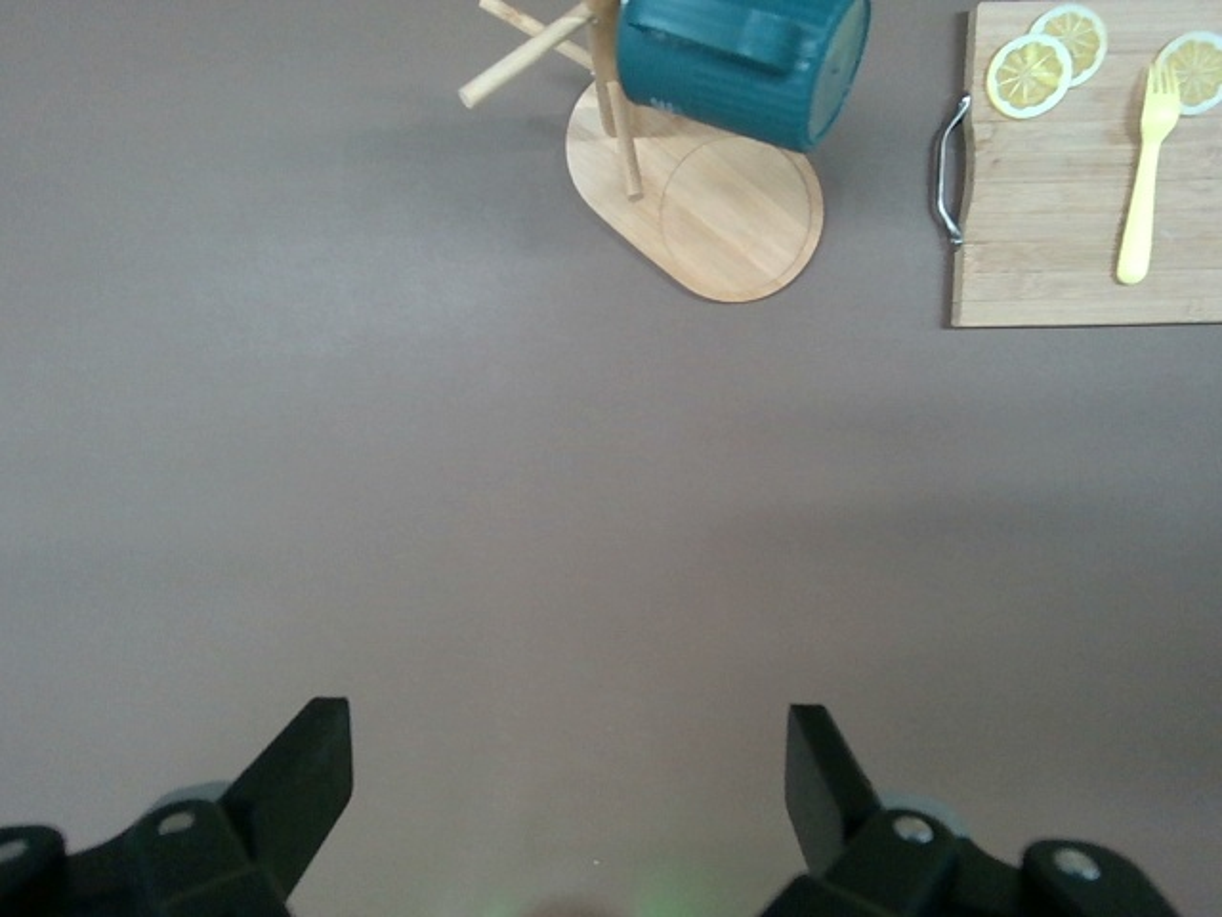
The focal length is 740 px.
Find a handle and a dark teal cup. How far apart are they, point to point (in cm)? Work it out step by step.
Handle: pixel (1138, 228), depth ≈ 56.7 cm
Dark teal cup: pixel (753, 67), depth ≈ 31.5 cm
Offset in the image plane ≈ 34.5 cm
Depth offset = 56.7 − 31.5 = 25.2 cm
Total distance = √(offset in the image plane² + depth offset²) = √(34.5² + 25.2²) = 42.7 cm
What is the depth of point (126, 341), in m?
0.622
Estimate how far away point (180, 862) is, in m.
0.101
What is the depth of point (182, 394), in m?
0.629
